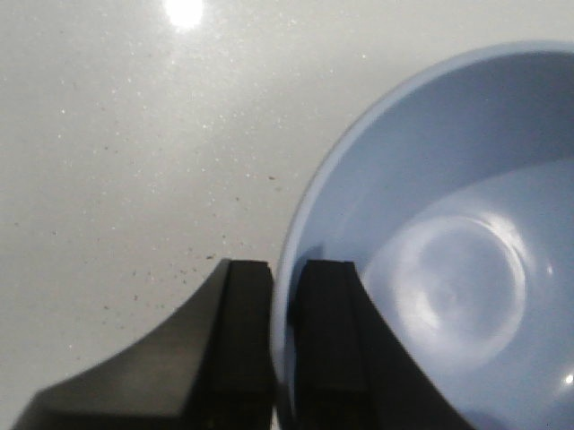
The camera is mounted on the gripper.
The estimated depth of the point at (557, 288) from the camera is 0.149 meters.
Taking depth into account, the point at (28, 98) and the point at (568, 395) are 0.212 meters apart.
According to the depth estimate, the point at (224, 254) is 0.156 meters from the camera.
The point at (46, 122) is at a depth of 0.159 meters.
